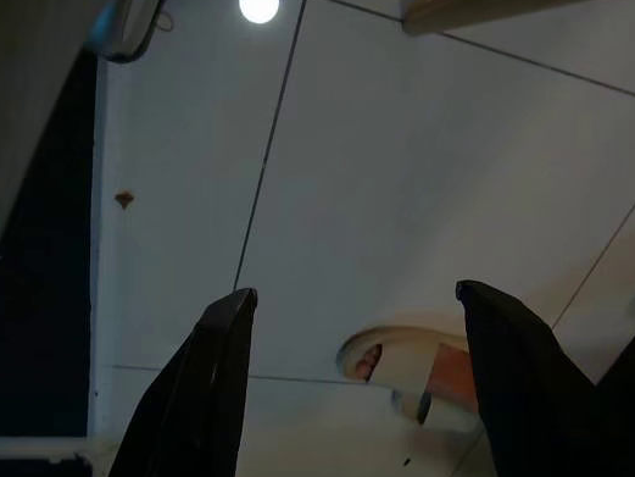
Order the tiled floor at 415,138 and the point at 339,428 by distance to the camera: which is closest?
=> The nearer to the camera, of the tiled floor at 415,138 and the point at 339,428, is the tiled floor at 415,138.
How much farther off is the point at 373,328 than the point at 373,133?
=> Relative to the camera, the point at 373,328 is deeper than the point at 373,133 by 171 mm.
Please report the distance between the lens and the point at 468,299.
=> Along the camera's viewing axis, the point at 468,299 is 111 mm out.
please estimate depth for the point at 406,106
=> From where the picture was taken, the point at 406,106 is about 586 mm away.
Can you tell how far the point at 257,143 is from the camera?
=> The depth at the point at 257,143 is 588 mm.
